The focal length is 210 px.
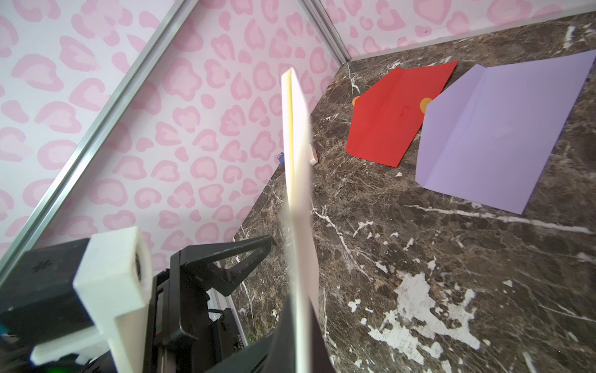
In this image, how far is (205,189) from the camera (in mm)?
619

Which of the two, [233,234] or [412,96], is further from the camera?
[233,234]

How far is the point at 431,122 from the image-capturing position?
33.1cm

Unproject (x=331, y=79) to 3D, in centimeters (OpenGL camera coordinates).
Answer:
(12.2, 33.9, -70.3)

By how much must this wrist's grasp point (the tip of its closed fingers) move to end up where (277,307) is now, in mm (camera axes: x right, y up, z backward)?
(-38, -174, -323)

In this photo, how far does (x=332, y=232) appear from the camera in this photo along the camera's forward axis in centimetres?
40.8

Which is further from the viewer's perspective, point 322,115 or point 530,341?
point 322,115

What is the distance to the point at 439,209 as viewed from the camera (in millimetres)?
302

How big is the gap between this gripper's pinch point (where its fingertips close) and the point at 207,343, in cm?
9.9

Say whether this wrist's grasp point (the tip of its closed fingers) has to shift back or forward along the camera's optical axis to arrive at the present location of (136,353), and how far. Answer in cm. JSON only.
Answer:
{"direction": "forward", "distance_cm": 1.8}

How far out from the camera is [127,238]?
0.099 metres

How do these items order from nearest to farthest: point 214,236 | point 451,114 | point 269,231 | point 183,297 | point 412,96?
point 183,297, point 451,114, point 412,96, point 269,231, point 214,236

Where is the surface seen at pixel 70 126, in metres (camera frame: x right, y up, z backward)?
(-0.474, 0.118, -0.438)

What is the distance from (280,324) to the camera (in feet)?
0.244

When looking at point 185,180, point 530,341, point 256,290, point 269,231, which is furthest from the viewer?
point 185,180

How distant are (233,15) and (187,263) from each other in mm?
586

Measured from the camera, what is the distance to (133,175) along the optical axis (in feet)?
1.711

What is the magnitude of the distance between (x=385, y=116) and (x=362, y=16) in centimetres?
28.7

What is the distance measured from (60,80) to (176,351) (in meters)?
0.563

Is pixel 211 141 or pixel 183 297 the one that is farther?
pixel 211 141

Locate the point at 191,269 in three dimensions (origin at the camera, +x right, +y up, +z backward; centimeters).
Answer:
(-8.4, -6.2, -16.8)

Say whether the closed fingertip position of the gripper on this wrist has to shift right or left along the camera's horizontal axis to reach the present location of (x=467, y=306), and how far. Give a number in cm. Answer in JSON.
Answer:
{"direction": "right", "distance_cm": 19.6}

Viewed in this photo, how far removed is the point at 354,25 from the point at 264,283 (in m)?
0.662

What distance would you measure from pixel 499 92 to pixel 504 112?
0.126 feet

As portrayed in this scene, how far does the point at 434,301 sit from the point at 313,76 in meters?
0.633

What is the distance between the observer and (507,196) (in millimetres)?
256

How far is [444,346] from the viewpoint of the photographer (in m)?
0.236
